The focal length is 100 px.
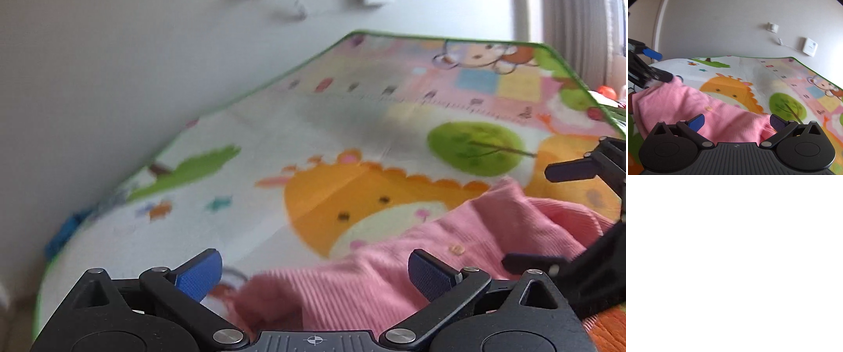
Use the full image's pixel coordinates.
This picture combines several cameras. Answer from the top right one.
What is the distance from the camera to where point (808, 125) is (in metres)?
0.07

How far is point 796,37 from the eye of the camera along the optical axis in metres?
0.70

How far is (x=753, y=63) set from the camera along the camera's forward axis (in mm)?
733

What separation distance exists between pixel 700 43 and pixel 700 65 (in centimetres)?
54.9

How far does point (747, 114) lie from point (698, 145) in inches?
6.55

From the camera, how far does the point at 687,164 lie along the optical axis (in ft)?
0.12

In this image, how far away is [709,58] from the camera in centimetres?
75.5

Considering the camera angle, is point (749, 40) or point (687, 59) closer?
point (687, 59)

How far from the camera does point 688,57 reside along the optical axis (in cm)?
99.1

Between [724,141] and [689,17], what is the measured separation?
3.980 feet

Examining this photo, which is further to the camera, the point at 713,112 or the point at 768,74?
the point at 768,74

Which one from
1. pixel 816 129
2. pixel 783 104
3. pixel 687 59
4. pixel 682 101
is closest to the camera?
pixel 816 129

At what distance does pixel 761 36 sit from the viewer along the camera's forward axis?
0.78 meters

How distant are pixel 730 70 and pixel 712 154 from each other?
56.6cm

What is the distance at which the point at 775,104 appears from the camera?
0.32m

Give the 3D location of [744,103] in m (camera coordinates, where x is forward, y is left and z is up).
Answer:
(0.317, -0.023, -0.035)

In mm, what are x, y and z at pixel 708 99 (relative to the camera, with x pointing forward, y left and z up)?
(226, 67, -18)
